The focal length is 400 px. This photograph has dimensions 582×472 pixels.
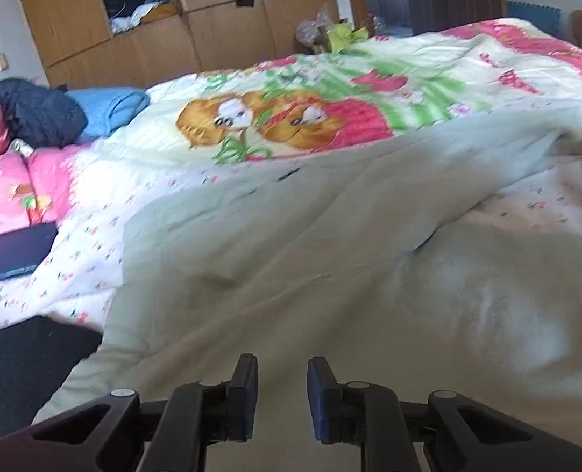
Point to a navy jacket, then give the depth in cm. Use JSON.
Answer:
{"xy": [40, 108], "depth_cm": 67.3}

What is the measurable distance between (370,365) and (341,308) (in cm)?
5.2

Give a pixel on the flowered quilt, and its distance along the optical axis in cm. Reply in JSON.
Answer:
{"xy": [302, 114], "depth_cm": 62.3}

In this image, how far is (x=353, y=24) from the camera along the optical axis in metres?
2.090

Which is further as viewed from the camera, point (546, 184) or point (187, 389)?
point (546, 184)

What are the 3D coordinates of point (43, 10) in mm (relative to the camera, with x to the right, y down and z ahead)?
(-1310, -1261, 1611)

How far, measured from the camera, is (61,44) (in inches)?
68.94

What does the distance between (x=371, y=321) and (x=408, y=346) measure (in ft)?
0.108

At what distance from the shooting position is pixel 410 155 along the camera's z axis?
0.469 metres

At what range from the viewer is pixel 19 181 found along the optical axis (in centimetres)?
61.5

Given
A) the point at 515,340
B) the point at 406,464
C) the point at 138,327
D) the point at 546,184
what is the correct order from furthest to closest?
the point at 546,184
the point at 138,327
the point at 515,340
the point at 406,464

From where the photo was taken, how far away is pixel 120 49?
1.862 metres

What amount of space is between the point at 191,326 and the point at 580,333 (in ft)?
0.908

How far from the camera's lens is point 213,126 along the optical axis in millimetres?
670

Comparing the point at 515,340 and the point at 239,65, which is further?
the point at 239,65

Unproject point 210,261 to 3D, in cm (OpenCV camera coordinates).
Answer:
(-7.1, 2.2, 34.6)

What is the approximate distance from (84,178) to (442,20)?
3.018m

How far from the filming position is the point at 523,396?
0.617 feet

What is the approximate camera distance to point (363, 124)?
1.850ft
